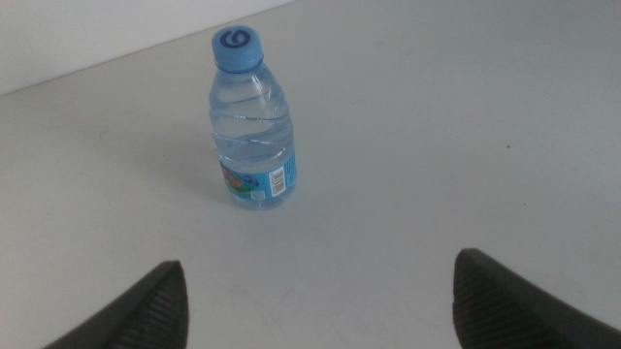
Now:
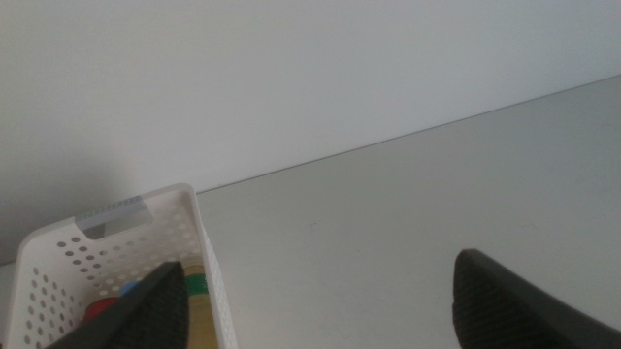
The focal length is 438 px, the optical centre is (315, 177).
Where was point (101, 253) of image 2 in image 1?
out of view
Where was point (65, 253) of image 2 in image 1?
out of view
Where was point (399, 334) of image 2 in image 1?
[199, 231]
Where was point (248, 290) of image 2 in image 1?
[0, 217]
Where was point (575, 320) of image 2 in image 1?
on the gripper
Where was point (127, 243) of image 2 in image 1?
out of view
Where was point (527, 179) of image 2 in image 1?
[344, 54]
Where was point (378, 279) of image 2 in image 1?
[176, 176]
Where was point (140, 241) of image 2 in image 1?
out of view
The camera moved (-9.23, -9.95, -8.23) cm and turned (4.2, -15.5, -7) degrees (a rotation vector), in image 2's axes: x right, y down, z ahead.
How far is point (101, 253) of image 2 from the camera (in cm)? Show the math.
In image 1: out of view, so can't triangulate
Depth by eye ≈ 51.0 cm
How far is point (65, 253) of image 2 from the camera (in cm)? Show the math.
In image 1: out of view, so can't triangulate
Depth by eye ≈ 49.2 cm
